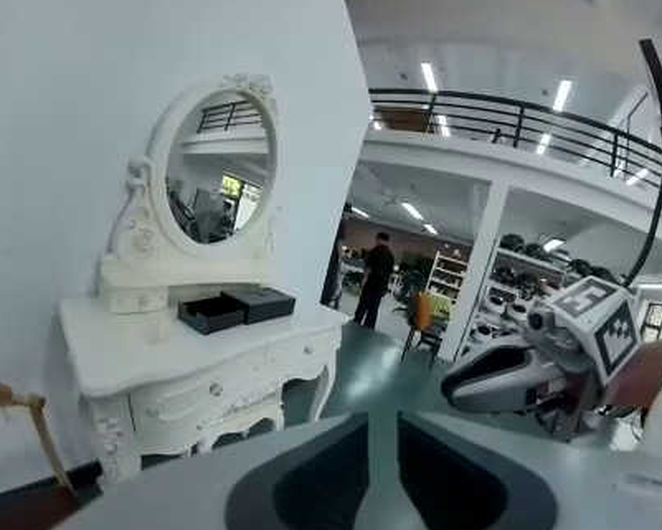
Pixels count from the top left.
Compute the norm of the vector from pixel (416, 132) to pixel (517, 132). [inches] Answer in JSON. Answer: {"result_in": 52.2}
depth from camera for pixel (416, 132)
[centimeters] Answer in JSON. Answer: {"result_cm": 310.9}
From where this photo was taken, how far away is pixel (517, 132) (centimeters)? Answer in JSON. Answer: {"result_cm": 251.3}
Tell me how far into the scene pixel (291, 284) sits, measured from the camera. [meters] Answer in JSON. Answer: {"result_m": 1.438}
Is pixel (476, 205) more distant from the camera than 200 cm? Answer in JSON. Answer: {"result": true}
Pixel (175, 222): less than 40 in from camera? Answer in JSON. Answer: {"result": true}
